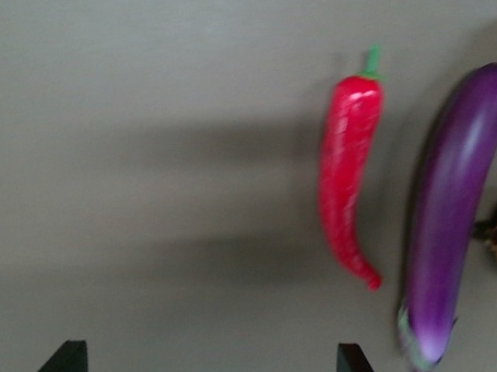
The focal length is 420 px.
**Question:** How far does the arm still need to advance before the fingertips are even with the chili, in cm? Digits only.
**Answer:** 12.2

**Question:** The chili: left or right of the hand?
**Answer:** right

**Question:** Does the robot need to move its hand up or down, as its camera sees things, to point at the chili?
**Answer:** up

